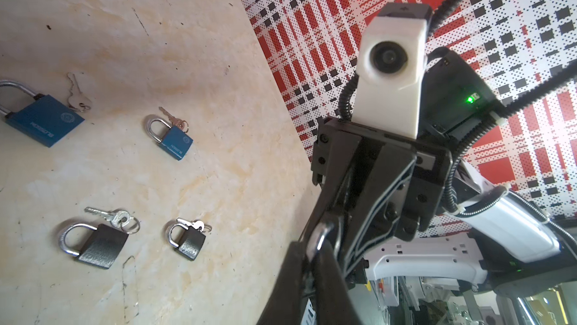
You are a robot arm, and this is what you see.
If the small key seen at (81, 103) stays put, which way does the padlock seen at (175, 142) go to reach it, right or left?
Answer:
left
Does forward motion of 10 centimeters put the gripper's fingertips on the near side of the point level with the small key? (yes/no)
Answer:
yes
